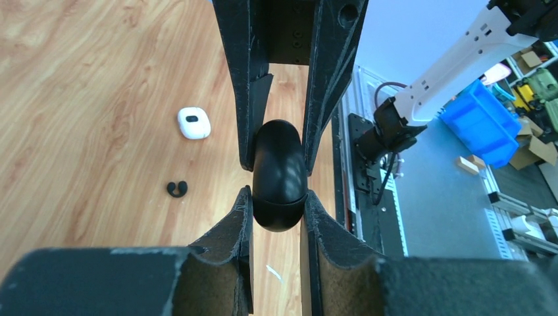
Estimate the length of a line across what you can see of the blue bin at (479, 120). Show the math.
True size ~ 17.7 cm
Edge pixels: (466, 146), (503, 106)
Size in pixels = sqrt((503 - 466)**2 + (146 - 106)**2) = 54 px
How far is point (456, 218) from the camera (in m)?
0.68
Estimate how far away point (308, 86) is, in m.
0.14
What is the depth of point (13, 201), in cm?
30.2
